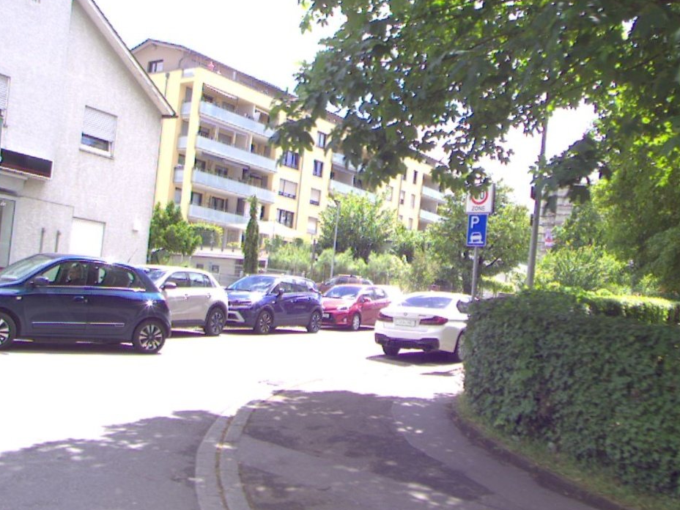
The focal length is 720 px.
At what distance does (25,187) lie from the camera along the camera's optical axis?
20042 mm

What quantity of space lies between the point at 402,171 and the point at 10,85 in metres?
14.2

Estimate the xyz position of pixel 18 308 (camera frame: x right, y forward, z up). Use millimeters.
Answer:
(-4889, 11039, -783)

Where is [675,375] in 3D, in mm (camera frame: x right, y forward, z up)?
(2413, 5124, -834)

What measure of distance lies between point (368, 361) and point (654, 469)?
9.73 meters

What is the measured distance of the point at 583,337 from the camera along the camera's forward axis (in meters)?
5.92

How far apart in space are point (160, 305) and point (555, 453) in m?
8.13

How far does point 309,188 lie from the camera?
2797 inches

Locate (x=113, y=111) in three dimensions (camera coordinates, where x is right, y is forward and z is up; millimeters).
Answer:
(-6888, 22411, 4182)

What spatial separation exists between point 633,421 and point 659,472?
1.29ft

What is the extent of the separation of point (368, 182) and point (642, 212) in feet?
38.5

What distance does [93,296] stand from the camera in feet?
38.8

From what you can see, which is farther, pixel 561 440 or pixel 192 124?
pixel 192 124

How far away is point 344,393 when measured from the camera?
31.4ft

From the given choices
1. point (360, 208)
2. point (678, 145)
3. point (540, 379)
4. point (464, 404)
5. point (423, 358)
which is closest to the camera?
point (678, 145)

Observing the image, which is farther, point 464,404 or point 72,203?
point 72,203

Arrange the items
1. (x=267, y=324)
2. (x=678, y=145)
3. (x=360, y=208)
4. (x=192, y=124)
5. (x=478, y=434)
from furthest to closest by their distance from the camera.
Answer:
(x=192, y=124), (x=360, y=208), (x=267, y=324), (x=478, y=434), (x=678, y=145)

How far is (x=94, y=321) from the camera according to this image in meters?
11.8

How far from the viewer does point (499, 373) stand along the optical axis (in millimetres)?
7206

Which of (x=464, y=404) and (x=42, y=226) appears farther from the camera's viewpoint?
(x=42, y=226)

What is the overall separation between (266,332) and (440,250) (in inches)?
981

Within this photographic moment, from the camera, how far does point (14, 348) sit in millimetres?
11579

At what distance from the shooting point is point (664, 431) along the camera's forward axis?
5.12 meters
